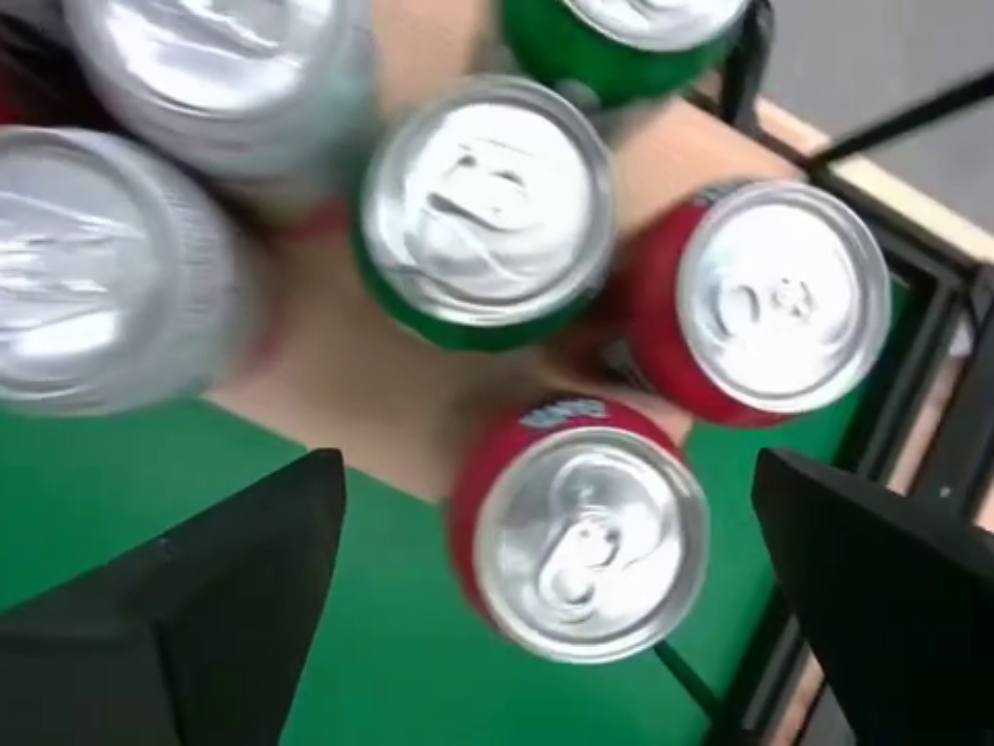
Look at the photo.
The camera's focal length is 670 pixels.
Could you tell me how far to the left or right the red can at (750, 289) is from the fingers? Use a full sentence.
The horizontal offset in the image from the tool tip to the red can at (750, 289) is 4.6 cm right.
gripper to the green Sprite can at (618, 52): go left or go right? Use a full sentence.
Compared with the jaws, the green Sprite can at (618, 52) is off to the right.
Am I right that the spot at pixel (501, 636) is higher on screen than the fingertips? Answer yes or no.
No.
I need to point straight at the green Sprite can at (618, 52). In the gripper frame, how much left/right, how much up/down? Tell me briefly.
The gripper should go 1.5 cm right and 7.0 cm up.
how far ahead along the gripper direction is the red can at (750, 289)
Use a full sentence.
To be level with the red can at (750, 289), the gripper must still advance 5.5 cm.
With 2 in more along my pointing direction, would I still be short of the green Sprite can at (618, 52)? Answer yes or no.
Yes
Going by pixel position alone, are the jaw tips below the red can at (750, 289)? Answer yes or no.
Yes.
